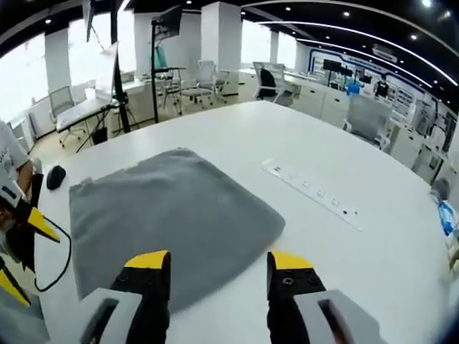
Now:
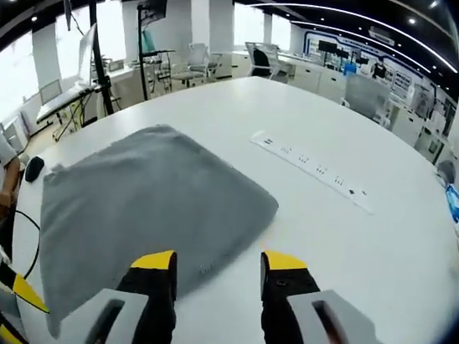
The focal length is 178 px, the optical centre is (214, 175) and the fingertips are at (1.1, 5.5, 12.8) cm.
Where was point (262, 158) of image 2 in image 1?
[272, 184]
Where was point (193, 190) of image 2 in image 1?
[214, 211]
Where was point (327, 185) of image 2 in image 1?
[325, 207]
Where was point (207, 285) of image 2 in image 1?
[214, 295]
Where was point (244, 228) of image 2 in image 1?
[254, 244]
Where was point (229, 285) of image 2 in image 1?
[235, 295]
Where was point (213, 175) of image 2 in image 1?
[232, 198]
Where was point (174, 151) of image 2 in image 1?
[198, 175]
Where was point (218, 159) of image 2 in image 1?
[236, 184]
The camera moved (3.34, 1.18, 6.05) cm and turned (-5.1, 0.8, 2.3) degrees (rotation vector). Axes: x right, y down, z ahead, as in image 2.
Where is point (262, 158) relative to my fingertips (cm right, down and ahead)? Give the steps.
Match in image 1: (272, 184)
Lens distortion: small
With the camera's turn undone = (272, 184) rotated by (5.1, -0.8, -2.3) degrees = (269, 166)
Shift in y = 166 - 158 = 8 px, too small to triangulate
Depth by eye ~ 32.0 cm
Right of the camera ~ 8.8 cm
Down from the camera ~ -3.2 cm
Offset = (right, down, depth) - fingertips = (8.8, -3.2, 32.0) - (1.1, 5.5, 12.8) = (7.7, -8.7, 19.2) cm
Between the fingers? no
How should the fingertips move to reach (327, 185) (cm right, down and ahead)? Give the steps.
Match in image 1: (325, 207)
Lens distortion: too large to triangulate
Depth by eye ~ 26.5 cm
Right of the camera ~ 19.7 cm
Down from the camera ~ 1.7 cm
Offset = (right, down, depth) - fingertips = (19.7, 1.7, 26.5) - (1.1, 5.5, 12.8) = (18.6, -3.8, 13.7) cm
Between the fingers? no
